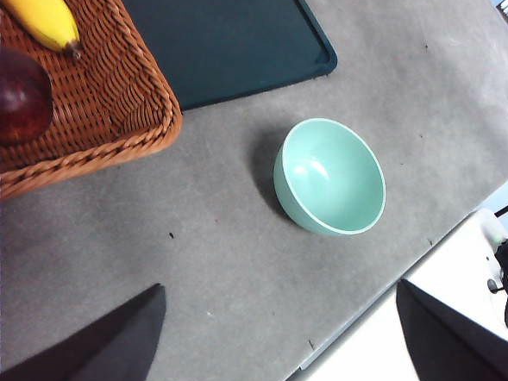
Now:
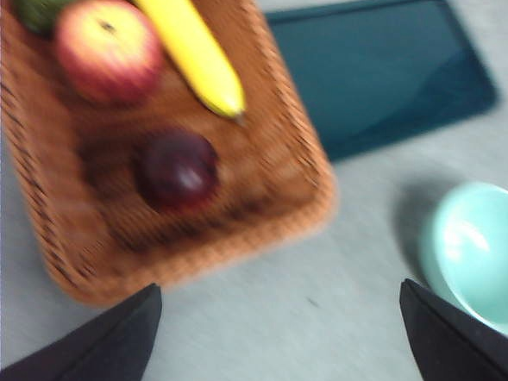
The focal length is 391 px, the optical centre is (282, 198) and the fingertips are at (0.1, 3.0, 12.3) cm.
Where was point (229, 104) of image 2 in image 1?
[63, 35]
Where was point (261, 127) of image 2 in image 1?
[101, 61]
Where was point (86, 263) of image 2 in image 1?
out of view
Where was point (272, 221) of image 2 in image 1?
[115, 143]
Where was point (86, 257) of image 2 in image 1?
out of view
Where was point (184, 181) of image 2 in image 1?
[9, 97]
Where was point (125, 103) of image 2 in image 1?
out of view
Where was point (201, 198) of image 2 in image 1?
[30, 117]
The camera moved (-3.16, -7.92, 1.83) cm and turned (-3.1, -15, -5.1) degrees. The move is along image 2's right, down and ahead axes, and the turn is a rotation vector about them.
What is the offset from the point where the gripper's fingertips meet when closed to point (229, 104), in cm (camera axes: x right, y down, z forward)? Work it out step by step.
Same point in image 1: (63, 35)
Lens distortion: small
Corrected for the turn = (63, 35) rotated by (3.1, 15, 5.1) degrees = (194, 14)
Parallax in y = 14 - 104 = -90 px
Pixels from centre = 14 - 198 = -184 px
Depth = (focal length · move down - pixels from centre · move ahead) / parallax = (391 · (-7.92) - (-184) · 1.83) / (-90) = (-3096.72 - (-336.72)) / (-90) = -2760 / (-90) = 30.7 cm
Right of the camera = (x - centre x) · depth / focal length = (229 - 282) · 30.7 / 391 = -4.2 cm
Down from the camera = (y - centre y) · depth / focal length = (104 - 198) · 30.7 / 391 = -7.4 cm
From the fingertips = (right, down, depth) - fingertips = (-4.2, -7.4, 30.7) - (0.1, 3.0, 12.3) = (-4.3, -10.4, 18.4) cm
Is that point where the fingertips would close? no
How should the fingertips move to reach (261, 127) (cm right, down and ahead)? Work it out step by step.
Same point in image 1: (101, 61)
Lens distortion: small
Corrected for the turn = (101, 61) rotated by (3.1, 15, 5.1) degrees = (224, 38)
Parallax in y = 38 - 127 = -89 px
Pixels from centre = 38 - 198 = -160 px
Depth = (focal length · move down - pixels from centre · move ahead) / parallax = (391 · (-7.92) - (-160) · 1.83) / (-89) = (-3096.72 - (-292.8)) / (-89) = -2803.92 / (-89) = 31.5 cm
Right of the camera = (x - centre x) · depth / focal length = (261 - 282) · 31.5 / 391 = -1.7 cm
Down from the camera = (y - centre y) · depth / focal length = (127 - 198) · 31.5 / 391 = -5.7 cm
From the fingertips = (right, down, depth) - fingertips = (-1.7, -5.7, 31.5) - (0.1, 3.0, 12.3) = (-1.8, -8.7, 19.2) cm
Is that point where the fingertips would close? no
